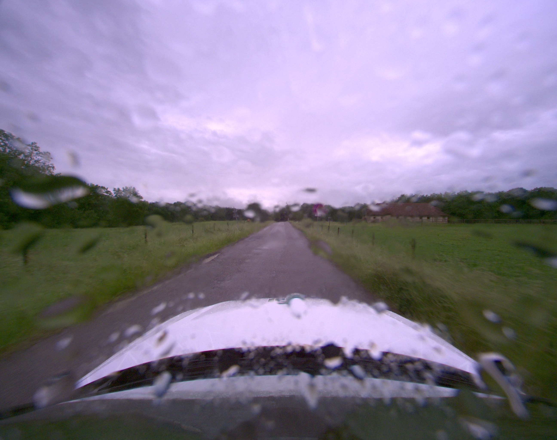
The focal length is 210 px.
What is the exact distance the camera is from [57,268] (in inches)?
206

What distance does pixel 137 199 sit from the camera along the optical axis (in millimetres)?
62265

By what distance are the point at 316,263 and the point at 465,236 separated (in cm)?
2135

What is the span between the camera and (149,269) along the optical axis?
5584 millimetres

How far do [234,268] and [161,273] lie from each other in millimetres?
2035

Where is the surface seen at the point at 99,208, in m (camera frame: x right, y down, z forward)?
(-66.66, -3.60, 75.93)

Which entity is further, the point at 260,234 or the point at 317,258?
the point at 260,234

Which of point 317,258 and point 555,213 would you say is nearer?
point 317,258

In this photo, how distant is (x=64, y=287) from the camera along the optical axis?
4.28 m

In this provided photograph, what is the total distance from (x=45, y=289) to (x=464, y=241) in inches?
940

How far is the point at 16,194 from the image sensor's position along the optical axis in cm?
4388

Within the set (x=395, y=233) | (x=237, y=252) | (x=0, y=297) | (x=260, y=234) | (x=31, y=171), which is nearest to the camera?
(x=0, y=297)

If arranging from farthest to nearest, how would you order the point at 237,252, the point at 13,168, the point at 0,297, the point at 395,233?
1. the point at 13,168
2. the point at 395,233
3. the point at 237,252
4. the point at 0,297

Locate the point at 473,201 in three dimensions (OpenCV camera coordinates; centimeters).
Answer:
(6798, -595, 7422)

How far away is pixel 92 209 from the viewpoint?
2961 inches

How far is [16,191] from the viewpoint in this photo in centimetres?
4255

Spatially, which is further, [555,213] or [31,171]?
[555,213]

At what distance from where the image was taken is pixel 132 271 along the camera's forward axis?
546 cm

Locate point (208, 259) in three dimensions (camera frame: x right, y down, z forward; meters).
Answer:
(-3.35, 1.81, 9.39)

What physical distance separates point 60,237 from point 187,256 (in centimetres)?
2067

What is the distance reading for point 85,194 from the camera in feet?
246

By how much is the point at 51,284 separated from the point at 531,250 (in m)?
21.7

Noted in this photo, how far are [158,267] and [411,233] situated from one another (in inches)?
1091
